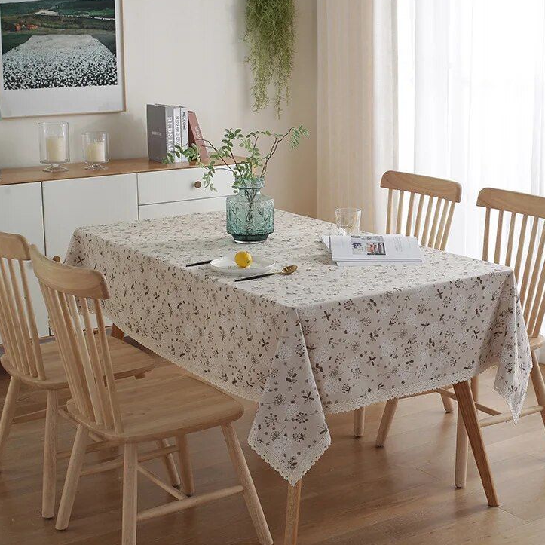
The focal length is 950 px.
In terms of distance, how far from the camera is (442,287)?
8.58 ft

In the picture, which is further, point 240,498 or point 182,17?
point 182,17

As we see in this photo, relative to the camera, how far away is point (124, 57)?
4.58 m

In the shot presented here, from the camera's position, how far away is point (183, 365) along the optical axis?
2801mm

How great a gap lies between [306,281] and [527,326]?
3.16 ft

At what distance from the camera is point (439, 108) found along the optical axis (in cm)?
439

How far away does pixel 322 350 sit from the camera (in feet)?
7.89

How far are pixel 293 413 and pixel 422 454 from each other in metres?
1.05

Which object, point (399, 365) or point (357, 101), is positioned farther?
point (357, 101)

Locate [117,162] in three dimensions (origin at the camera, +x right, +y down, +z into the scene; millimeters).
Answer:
(-743, -527, 4536)

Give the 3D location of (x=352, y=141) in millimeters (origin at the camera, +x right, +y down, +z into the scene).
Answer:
(414, -679, 4905)

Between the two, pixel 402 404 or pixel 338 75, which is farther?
pixel 338 75

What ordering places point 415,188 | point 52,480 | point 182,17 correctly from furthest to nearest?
point 182,17
point 415,188
point 52,480

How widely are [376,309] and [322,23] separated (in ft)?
9.43

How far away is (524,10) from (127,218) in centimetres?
193

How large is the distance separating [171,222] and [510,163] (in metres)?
1.58

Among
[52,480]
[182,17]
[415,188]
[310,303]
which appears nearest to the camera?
[310,303]

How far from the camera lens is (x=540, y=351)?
427cm

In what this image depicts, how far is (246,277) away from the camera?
267 centimetres

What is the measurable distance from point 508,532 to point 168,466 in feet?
3.48

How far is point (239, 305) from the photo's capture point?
252cm

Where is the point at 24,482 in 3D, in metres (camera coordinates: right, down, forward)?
(-0.80, 0.68, 3.08)

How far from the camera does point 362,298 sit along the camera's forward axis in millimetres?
2476
